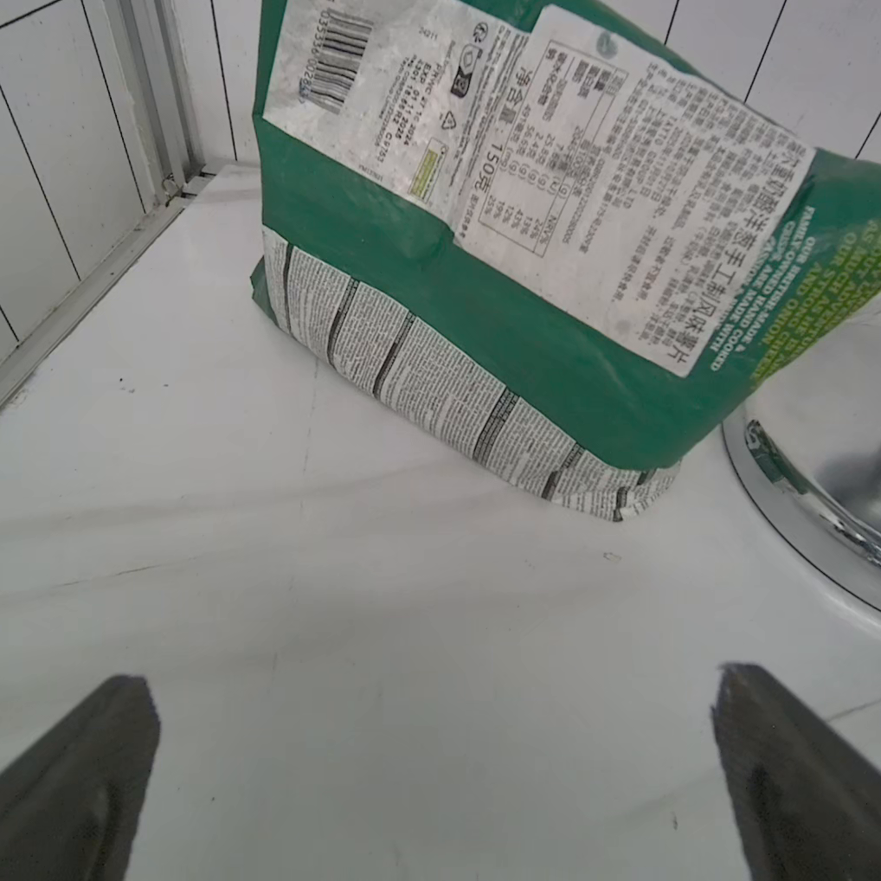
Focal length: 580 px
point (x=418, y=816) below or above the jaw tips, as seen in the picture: Below.
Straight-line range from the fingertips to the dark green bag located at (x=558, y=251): 0.14 meters.
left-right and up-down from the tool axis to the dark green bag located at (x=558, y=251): Right 0.05 meters and up 0.03 meters.
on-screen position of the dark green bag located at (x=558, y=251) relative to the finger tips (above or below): Above.
